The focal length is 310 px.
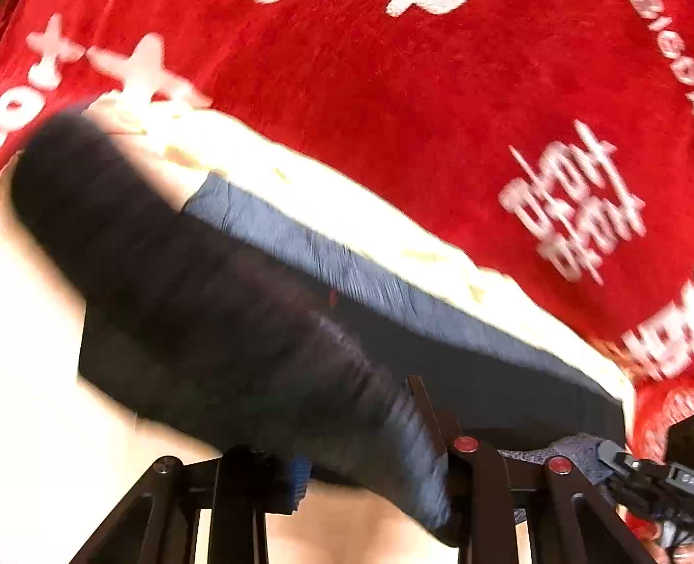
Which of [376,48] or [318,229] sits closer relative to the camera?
[376,48]

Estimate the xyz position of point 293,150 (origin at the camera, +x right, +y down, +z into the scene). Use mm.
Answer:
(-49, -119, 262)

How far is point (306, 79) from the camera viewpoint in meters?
0.202

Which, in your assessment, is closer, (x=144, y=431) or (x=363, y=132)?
(x=144, y=431)

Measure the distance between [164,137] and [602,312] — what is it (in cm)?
56.4

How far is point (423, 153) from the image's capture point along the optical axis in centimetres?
24.0

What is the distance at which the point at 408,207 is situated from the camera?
0.287m

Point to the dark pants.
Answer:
[197, 292]

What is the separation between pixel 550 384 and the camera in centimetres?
31.7

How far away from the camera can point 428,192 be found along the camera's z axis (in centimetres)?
27.0

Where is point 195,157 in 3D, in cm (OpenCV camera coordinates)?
(-12.7, -10.5, 22.4)

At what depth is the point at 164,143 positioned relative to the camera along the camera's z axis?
0.216m

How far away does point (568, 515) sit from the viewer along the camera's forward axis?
0.040 metres

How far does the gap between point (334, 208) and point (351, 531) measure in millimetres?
262

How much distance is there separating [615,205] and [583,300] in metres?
0.155

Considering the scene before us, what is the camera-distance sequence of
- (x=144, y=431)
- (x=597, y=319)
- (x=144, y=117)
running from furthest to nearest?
(x=597, y=319)
(x=144, y=117)
(x=144, y=431)

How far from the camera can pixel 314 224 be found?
0.843 feet

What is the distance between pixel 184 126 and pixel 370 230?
0.198 meters
